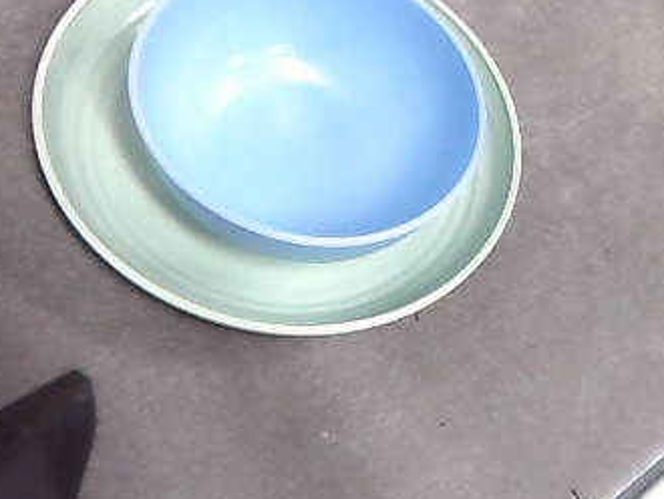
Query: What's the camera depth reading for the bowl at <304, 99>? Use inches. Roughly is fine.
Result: roughly 16 in
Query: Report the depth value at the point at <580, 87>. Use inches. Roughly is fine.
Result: roughly 18 in
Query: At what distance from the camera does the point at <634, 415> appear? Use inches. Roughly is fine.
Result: roughly 15 in
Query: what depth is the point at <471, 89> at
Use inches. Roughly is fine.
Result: roughly 15 in
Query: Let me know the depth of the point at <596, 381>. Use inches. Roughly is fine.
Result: roughly 15 in
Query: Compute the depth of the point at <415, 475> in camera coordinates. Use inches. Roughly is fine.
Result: roughly 14 in
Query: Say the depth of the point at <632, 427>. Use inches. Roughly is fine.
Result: roughly 15 in
